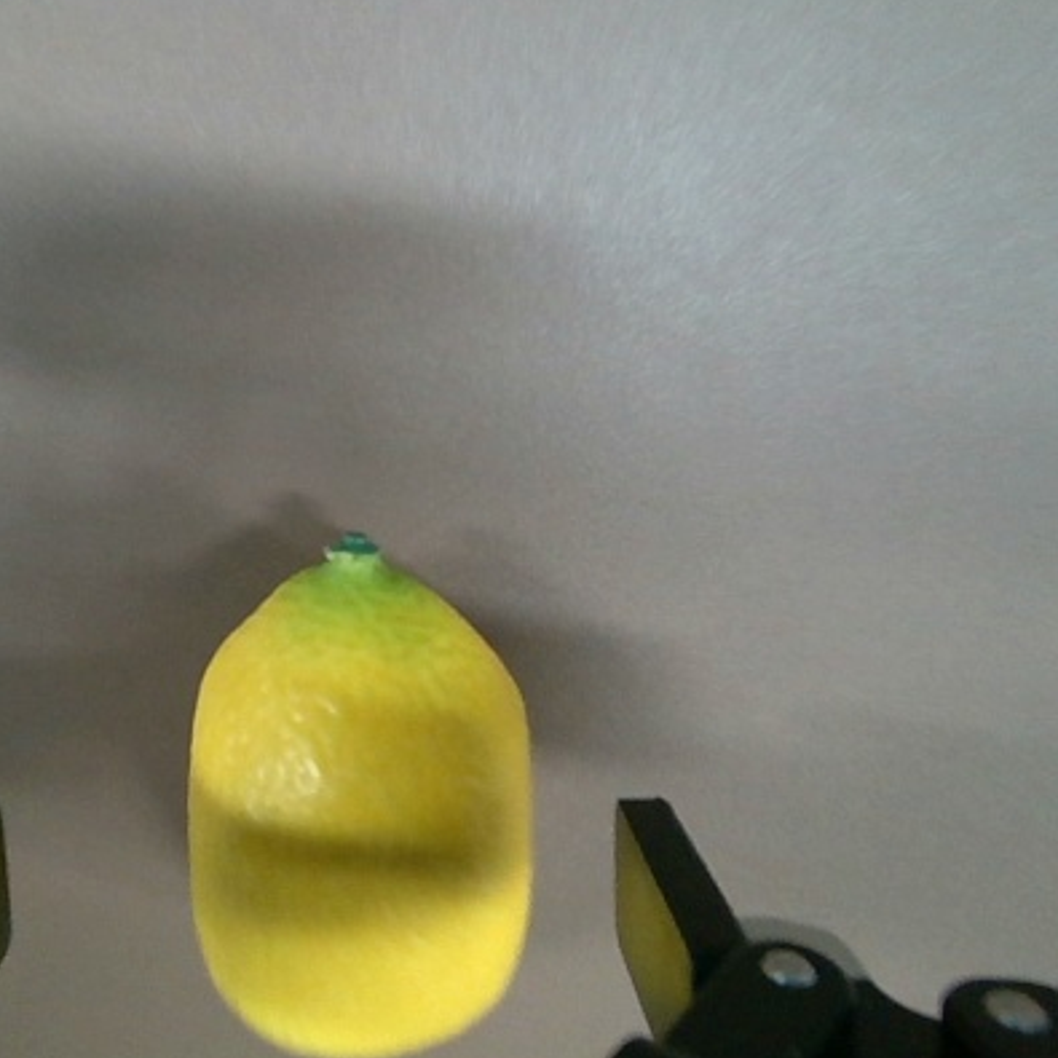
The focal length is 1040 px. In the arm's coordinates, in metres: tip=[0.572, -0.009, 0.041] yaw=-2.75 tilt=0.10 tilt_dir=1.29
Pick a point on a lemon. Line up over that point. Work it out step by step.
Lemon: pixel (362, 804)
Spot straight below the gripper: (313, 815)
Error right in the picture ~ 0.008 m
Error up in the picture ~ 0.013 m
Picture right, in the arm's axes = (cos(yaw), sin(yaw)) = (cos(-2.75), sin(-2.75)) = (-0.924, -0.382)
Picture up, in the arm's axes = (-sin(yaw), cos(yaw)) = (0.382, -0.924)
Move = error right * picture right + error up * picture up = 0.008 * (-0.924, -0.382) + 0.013 * (0.382, -0.924) = (-0.002, -0.015) m
New position = tip + move = (0.572, -0.009) + (-0.002, -0.015) = (0.570, -0.024) m
Distance to move = sqrt((-0.002)**2 + (-0.015)**2) = 0.015 m
Lined up before the move (within 0.02 m)? 0.015 < 0.02, so yes
